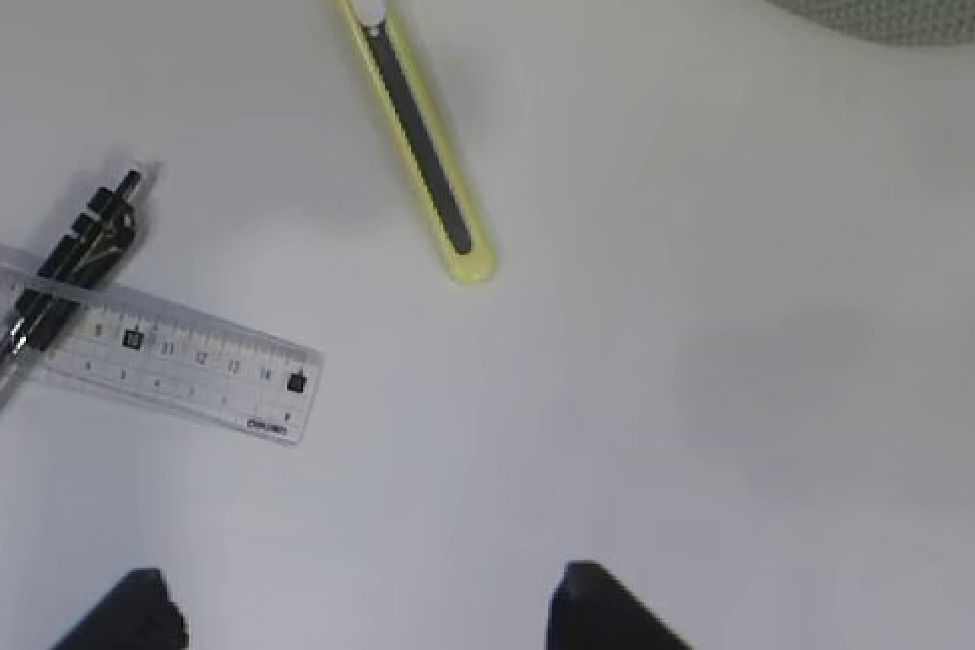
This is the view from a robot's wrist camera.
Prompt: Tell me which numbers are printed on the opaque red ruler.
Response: The ruler is clear, not red; its readable numbers include 11 and 12.

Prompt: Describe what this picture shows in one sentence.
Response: A yellow utility knife, a clear ruler and a black pen lie on a white surface, with dark gripper fingers at the bottom edge.

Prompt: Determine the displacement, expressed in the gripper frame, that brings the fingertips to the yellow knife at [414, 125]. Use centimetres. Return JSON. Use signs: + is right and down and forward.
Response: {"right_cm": 2.1, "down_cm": -2.3, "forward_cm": 19.9}

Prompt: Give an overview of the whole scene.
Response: A white surface holds a clear plastic ruler lying across a black pen on the left and a yellow utility knife near the top centre. A greyish-green textured item shows in the top right corner. Two dark gripper fingers reach in from the bottom edge, and most of the right side is empty.

